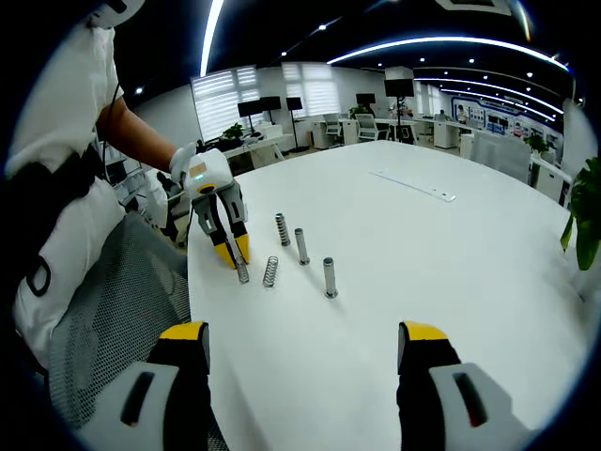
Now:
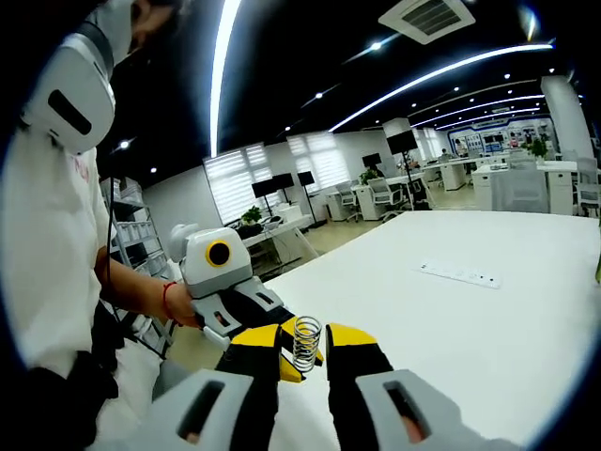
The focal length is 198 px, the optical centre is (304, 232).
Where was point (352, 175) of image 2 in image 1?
[343, 108]
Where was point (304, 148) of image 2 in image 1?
[298, 75]
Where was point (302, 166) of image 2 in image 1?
[293, 92]
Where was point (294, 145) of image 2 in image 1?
[288, 70]
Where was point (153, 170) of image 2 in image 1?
[138, 91]
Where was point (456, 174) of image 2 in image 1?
[449, 135]
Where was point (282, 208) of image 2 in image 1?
[264, 125]
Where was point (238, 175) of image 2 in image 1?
[225, 94]
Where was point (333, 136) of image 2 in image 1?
[331, 69]
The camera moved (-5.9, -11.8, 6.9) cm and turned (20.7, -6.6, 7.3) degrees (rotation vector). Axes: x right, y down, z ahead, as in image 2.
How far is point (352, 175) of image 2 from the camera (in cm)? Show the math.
In image 1: (343, 108)
Lens distortion: too large to triangulate
Depth: about 565.9 cm
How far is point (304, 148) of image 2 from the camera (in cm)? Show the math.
In image 1: (298, 75)
Lens distortion: too large to triangulate
Depth: about 511.5 cm
